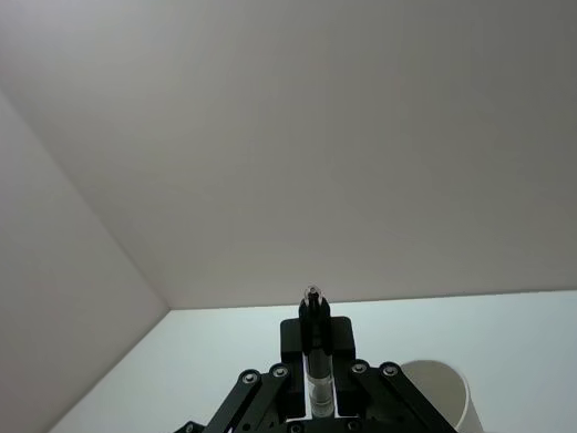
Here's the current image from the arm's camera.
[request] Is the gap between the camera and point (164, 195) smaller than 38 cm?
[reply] No.
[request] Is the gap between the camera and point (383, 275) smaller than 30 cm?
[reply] No.
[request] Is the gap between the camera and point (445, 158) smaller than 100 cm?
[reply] Yes.
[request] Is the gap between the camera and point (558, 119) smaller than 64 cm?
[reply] Yes.
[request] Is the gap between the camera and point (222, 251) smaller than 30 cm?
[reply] No.
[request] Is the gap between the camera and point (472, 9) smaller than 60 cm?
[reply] Yes.
